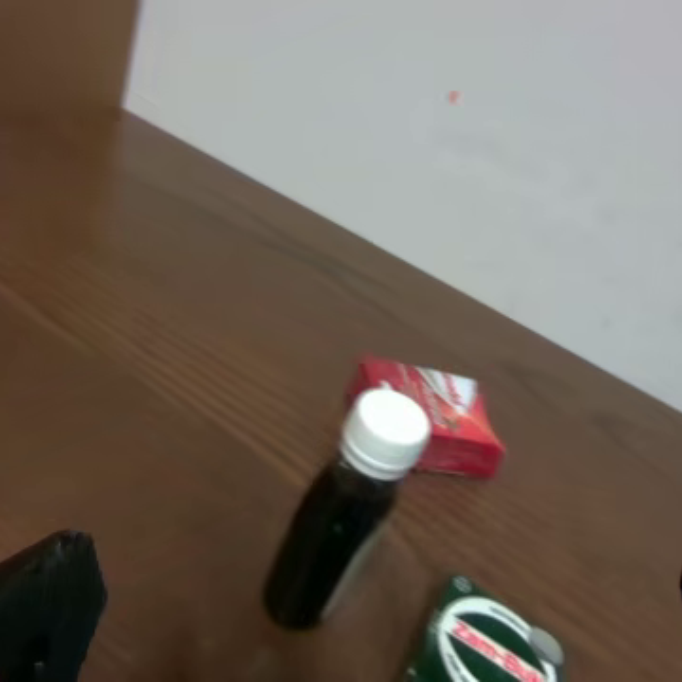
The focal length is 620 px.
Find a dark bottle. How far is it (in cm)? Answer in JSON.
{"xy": [387, 429], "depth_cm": 22.0}
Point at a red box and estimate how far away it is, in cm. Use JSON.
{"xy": [463, 451], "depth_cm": 37.6}
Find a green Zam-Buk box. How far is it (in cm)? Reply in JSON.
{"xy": [484, 646], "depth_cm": 26.2}
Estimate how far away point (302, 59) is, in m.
0.62
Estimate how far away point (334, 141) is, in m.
0.64
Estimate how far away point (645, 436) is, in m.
0.54
